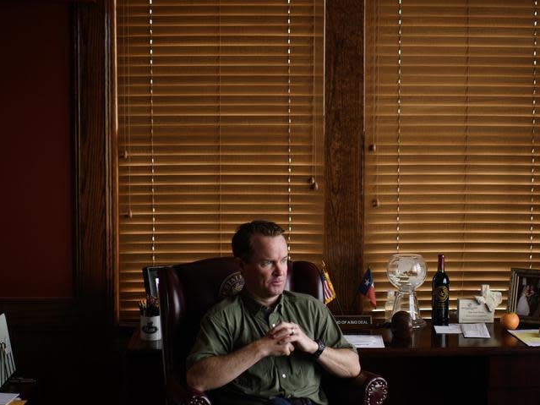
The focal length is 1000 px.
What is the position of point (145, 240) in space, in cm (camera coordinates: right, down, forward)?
(-56, 17, 450)

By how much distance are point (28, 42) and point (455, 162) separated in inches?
77.4

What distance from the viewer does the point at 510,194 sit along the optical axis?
4.52 meters

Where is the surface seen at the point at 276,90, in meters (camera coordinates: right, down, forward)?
(0.03, -0.50, 4.47)

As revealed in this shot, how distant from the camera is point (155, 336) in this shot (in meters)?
4.09

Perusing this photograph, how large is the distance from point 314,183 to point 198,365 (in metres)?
1.40

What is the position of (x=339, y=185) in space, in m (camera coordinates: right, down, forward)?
(0.31, -0.08, 4.48)

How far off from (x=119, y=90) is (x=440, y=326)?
1.76 meters

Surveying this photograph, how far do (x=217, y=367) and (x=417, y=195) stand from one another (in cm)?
159

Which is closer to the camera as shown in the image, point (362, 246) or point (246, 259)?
point (246, 259)

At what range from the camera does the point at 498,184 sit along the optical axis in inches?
178

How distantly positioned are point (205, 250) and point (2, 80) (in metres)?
1.16

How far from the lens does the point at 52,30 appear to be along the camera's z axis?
4.41 m

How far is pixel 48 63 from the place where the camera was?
442 cm

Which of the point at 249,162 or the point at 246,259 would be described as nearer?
the point at 246,259

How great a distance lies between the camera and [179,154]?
14.7ft

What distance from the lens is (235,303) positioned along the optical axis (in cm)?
355

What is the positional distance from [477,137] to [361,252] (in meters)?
0.74

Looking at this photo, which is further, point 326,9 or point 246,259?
point 326,9

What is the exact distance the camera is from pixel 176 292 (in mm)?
3754

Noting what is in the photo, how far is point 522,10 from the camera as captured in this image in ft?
14.7
